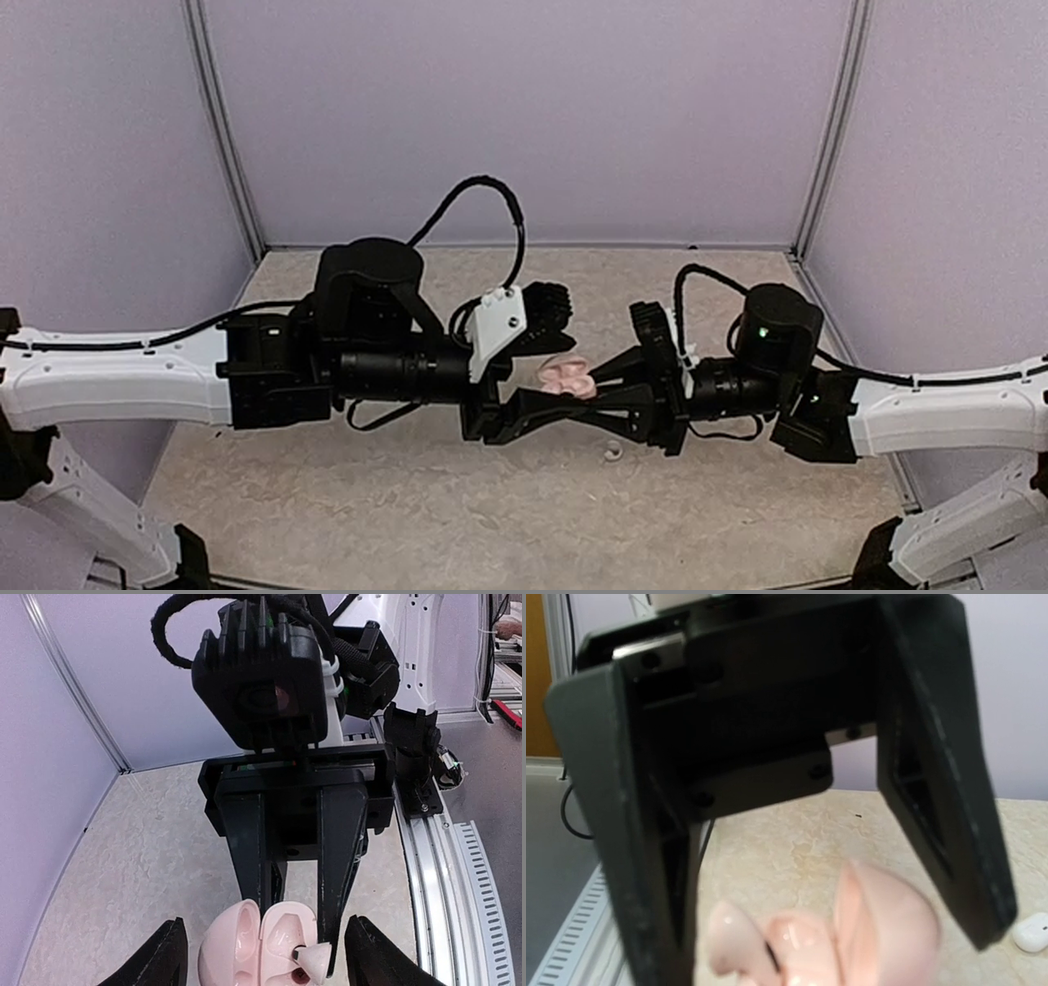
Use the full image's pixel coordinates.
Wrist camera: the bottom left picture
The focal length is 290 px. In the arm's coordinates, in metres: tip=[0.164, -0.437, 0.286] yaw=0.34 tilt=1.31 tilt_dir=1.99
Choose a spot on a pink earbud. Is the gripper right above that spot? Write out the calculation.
Pink earbud: at (314, 958)
Spot straight below the gripper: (265, 933)
Gap right in the image ≈ 0.017 m
Gap up in the image ≈ -0.011 m
Image right, in the arm's axes = (cos(yaw), sin(yaw)) = (cos(0.34), sin(0.34)) = (0.943, 0.333)
Image up, in the arm's axes = (-sin(yaw), cos(yaw)) = (-0.333, 0.943)
Move = gap right × image right + gap up × image up = 0.017 × (0.943, 0.333) + (-0.011) × (-0.333, 0.943) = (0.020, -0.005) m
New position = tip + move = (0.164, -0.437) + (0.020, -0.005) = (0.184, -0.442) m
Length of the move = √(0.020² + (-0.005)²) = 0.021 m
Lined up (within 0.02 m)? 0.021 ≥ 0.02, so no
